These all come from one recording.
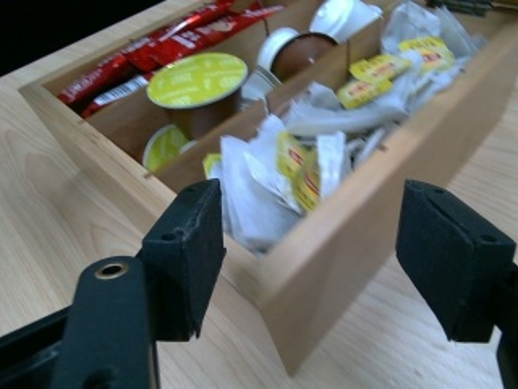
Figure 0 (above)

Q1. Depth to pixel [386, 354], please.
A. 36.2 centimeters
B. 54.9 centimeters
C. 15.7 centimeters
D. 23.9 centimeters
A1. C

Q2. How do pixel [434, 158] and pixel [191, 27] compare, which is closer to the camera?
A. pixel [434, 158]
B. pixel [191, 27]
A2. A

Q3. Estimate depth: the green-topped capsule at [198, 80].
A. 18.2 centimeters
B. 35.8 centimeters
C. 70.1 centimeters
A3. A

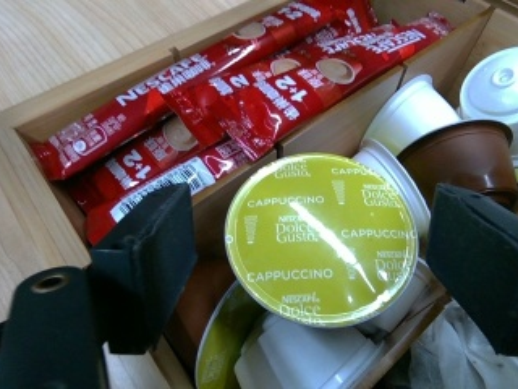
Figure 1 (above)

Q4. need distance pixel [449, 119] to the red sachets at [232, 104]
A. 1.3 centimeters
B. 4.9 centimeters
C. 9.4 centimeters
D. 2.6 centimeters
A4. C

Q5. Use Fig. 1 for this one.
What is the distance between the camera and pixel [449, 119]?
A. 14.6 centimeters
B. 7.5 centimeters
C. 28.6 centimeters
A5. A

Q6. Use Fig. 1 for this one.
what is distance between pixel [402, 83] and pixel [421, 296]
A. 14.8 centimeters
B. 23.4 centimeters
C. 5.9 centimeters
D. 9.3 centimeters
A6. D

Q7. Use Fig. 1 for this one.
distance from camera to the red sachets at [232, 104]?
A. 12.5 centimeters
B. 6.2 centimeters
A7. A

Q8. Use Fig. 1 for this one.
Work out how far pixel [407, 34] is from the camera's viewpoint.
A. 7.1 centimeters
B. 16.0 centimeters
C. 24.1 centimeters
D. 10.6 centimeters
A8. B

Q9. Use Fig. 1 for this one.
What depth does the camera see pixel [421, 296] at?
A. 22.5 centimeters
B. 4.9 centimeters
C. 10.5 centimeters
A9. C

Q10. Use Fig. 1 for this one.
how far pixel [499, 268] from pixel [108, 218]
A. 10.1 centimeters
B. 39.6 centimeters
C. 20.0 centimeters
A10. A

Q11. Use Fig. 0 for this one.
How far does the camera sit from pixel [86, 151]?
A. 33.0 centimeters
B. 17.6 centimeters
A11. B

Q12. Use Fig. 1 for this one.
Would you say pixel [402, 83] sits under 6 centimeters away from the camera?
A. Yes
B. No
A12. B

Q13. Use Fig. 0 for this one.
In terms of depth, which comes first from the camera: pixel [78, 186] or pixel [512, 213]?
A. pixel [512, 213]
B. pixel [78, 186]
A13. A

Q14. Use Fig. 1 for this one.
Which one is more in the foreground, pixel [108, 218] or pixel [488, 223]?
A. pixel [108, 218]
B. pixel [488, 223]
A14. B

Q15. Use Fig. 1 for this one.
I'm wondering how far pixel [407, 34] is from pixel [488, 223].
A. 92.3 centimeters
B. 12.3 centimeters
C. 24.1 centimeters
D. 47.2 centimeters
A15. B

